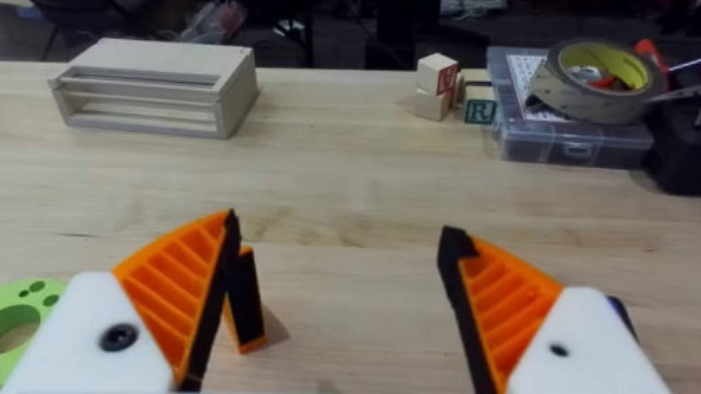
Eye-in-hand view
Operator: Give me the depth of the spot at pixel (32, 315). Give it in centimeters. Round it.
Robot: 33 cm
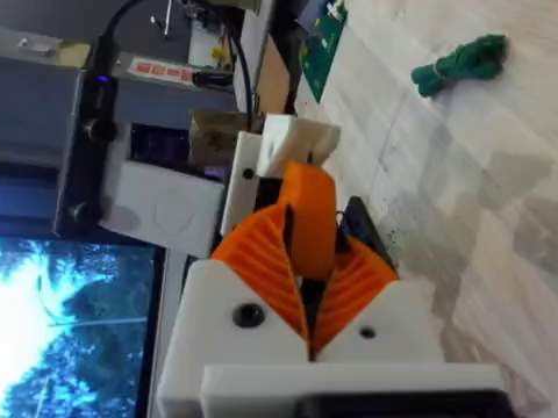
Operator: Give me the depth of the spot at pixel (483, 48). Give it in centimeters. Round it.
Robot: 31 cm
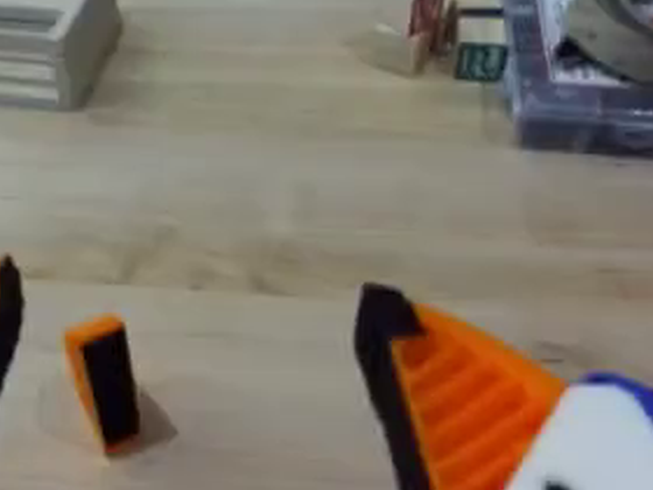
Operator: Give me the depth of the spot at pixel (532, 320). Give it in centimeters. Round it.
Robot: 45 cm
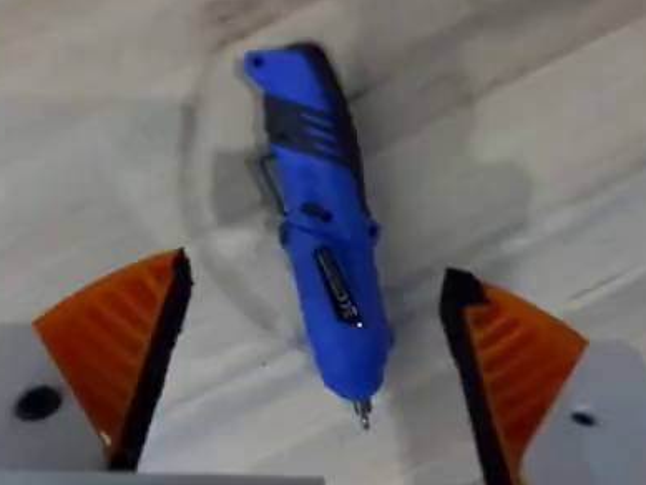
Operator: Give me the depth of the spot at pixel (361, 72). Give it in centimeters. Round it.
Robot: 35 cm
